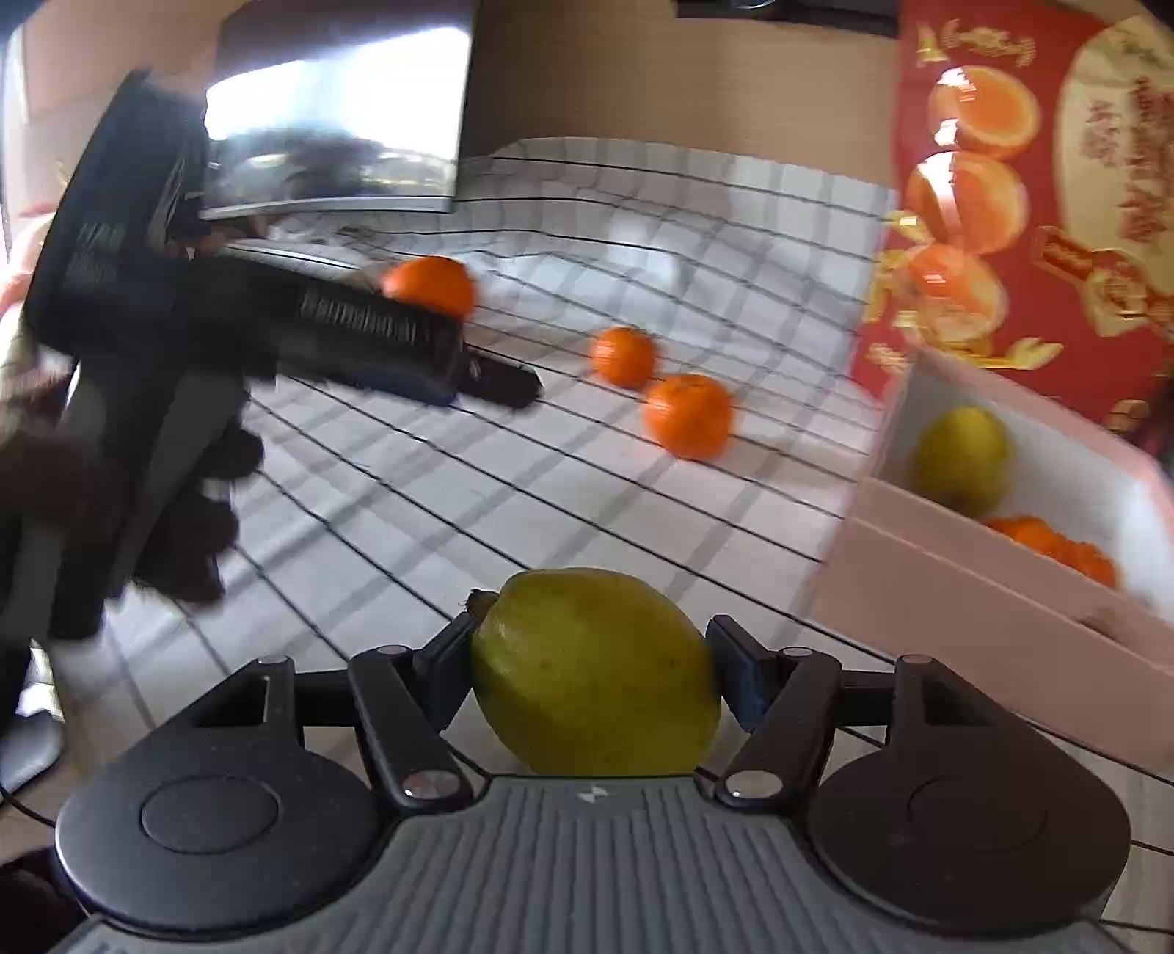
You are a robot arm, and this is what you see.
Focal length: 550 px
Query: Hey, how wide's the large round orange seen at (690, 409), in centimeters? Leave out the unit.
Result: 4.7
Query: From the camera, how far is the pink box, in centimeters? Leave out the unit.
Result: 17.1
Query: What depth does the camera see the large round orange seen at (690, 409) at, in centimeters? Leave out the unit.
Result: 27.7
